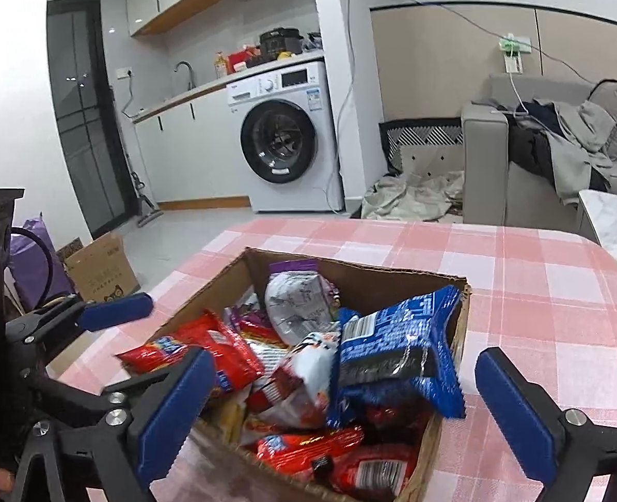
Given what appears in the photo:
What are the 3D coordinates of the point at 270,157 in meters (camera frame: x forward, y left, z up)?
(1.884, 0.238, 0.571)

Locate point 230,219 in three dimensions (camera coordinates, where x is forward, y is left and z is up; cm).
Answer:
(219.2, 55.2, 22.2)

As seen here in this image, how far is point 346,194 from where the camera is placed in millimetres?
1771

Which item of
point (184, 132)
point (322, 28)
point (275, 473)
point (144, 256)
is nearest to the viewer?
point (275, 473)

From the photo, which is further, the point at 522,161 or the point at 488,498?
the point at 522,161

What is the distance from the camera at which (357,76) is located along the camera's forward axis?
1513 millimetres

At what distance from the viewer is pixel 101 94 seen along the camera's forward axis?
2.069 m

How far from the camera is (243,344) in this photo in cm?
21.3

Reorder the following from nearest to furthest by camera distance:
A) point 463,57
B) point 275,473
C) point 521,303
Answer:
point 275,473 < point 521,303 < point 463,57

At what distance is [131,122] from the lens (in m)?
2.391

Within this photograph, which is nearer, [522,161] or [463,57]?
[522,161]

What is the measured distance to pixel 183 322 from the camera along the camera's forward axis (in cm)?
23.4

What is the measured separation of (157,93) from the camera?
8.388 ft

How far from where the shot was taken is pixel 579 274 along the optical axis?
0.312 meters

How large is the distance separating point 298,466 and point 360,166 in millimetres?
1643

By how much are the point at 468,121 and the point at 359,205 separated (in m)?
0.791

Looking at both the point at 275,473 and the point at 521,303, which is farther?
the point at 521,303

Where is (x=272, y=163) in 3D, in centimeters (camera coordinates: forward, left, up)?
(186.4, 22.5, 52.8)

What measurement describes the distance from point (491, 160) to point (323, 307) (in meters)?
1.236

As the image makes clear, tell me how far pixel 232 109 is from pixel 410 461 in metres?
2.003

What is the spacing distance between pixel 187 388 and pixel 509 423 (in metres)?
0.098

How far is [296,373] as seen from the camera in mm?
155

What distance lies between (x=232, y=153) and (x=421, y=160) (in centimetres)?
129.4
